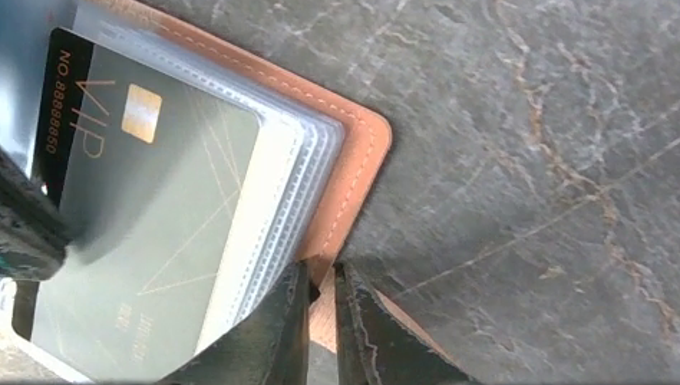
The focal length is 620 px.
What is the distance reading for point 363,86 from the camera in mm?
139

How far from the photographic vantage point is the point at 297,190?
0.137 m

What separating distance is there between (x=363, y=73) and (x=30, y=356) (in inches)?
5.20

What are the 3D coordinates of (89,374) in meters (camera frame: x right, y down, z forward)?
(-0.067, 0.048, 0.162)

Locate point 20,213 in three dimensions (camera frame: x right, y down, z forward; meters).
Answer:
(-0.065, 0.004, 0.125)

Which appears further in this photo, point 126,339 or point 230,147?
point 126,339

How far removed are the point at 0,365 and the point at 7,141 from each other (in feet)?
0.270

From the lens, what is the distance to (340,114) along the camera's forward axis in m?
0.140

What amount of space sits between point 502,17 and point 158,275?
0.096 metres

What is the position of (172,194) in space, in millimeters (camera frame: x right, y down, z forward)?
(-38, 1, 139)

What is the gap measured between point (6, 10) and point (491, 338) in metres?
0.138

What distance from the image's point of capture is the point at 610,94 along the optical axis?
0.130 meters

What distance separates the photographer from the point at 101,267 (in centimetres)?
15.0

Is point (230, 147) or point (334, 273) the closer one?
point (230, 147)

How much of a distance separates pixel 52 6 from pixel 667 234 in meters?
0.146

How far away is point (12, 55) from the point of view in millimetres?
140

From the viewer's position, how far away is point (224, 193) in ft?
0.446

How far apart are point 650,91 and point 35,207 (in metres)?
0.130

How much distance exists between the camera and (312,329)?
162 mm

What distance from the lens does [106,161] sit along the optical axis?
140 millimetres

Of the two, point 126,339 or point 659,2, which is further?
point 126,339
